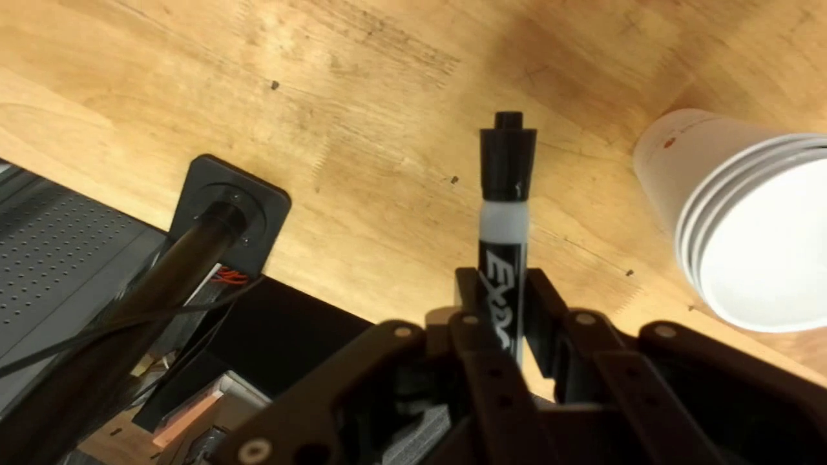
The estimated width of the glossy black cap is 2 cm.
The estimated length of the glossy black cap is 3 cm.
